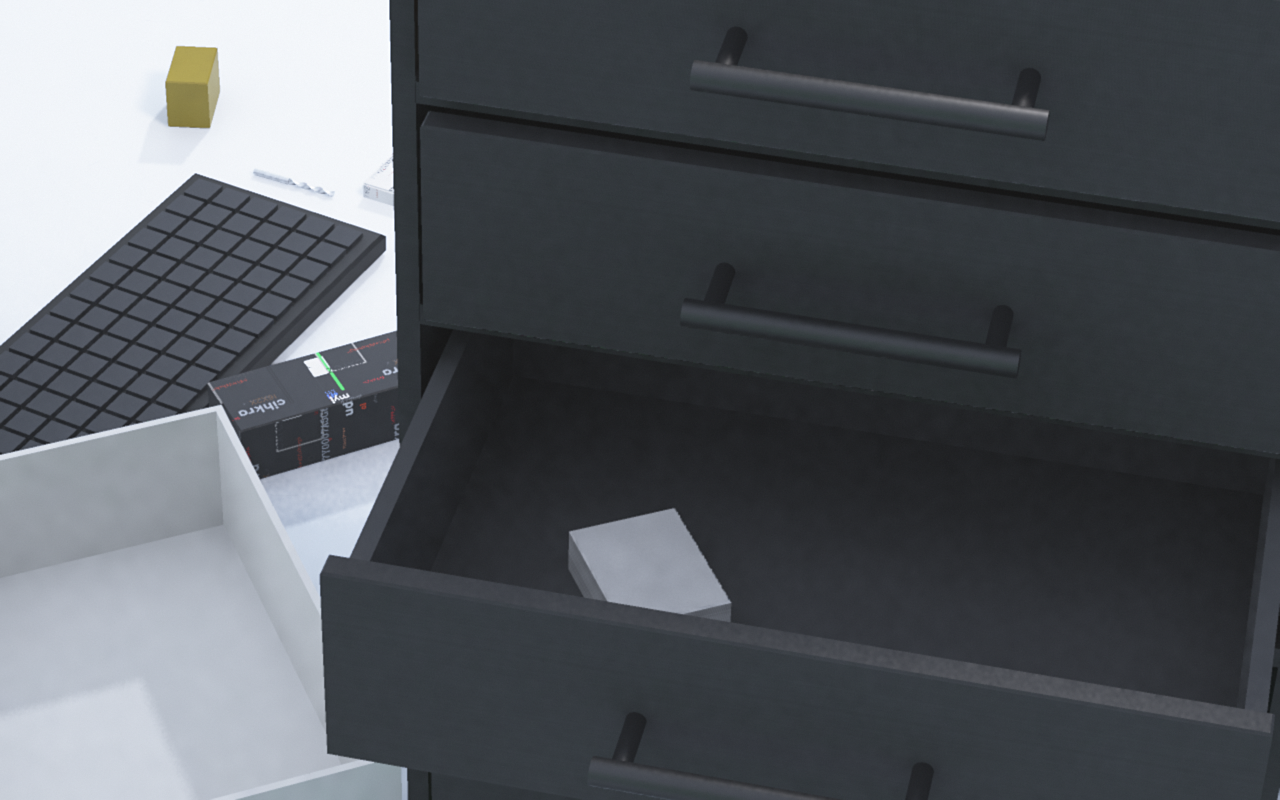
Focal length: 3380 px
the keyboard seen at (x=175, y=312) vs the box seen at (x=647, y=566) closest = The box
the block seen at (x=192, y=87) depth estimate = 2.02 metres
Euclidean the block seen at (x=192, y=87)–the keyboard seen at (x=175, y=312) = 0.21 metres
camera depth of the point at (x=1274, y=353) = 1.26 metres
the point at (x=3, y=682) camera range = 1.65 metres
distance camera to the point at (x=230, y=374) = 1.82 metres
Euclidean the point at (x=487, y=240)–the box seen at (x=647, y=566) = 0.15 metres
